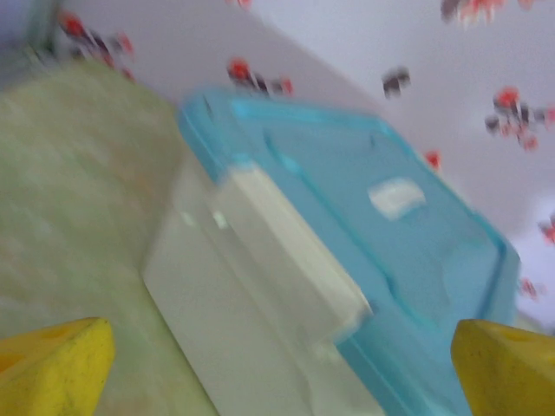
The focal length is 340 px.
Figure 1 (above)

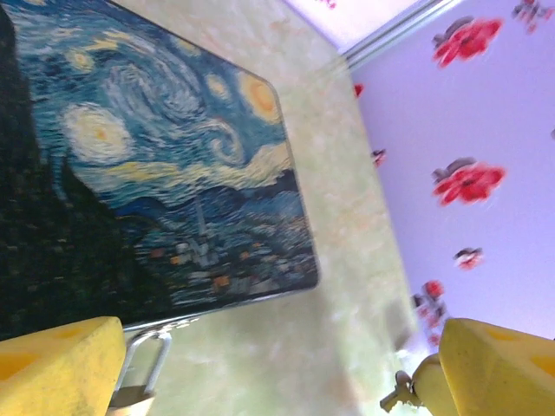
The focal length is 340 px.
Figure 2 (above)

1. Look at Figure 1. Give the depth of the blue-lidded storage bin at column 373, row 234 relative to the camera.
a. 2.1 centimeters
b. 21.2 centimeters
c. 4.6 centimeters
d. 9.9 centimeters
b. 21.2 centimeters
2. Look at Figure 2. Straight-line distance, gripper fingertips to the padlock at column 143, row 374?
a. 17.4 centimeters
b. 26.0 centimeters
a. 17.4 centimeters
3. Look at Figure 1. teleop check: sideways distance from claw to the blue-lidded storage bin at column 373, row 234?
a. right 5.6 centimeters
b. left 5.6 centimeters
a. right 5.6 centimeters
